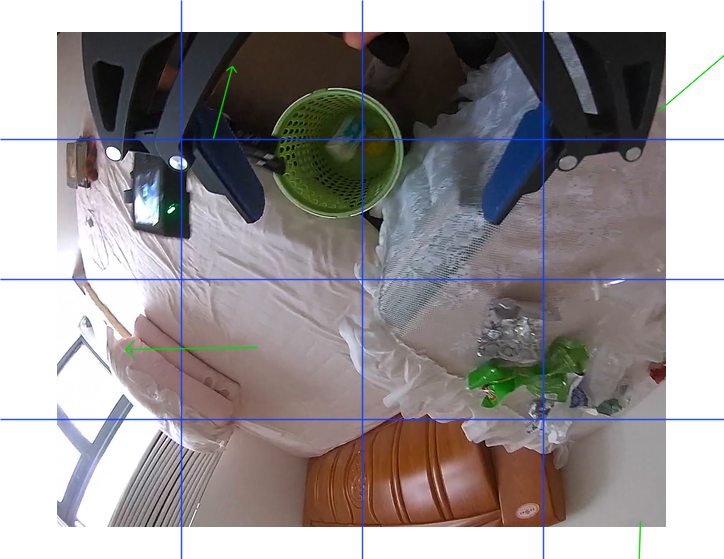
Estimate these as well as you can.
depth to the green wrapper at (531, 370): 10.2 inches
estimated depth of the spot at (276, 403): 42.7 inches
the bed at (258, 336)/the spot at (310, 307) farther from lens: The bed at (258, 336)
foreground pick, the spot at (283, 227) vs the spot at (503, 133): The spot at (503, 133)
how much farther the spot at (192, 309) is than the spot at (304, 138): 11.3 inches
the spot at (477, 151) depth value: 11.7 inches
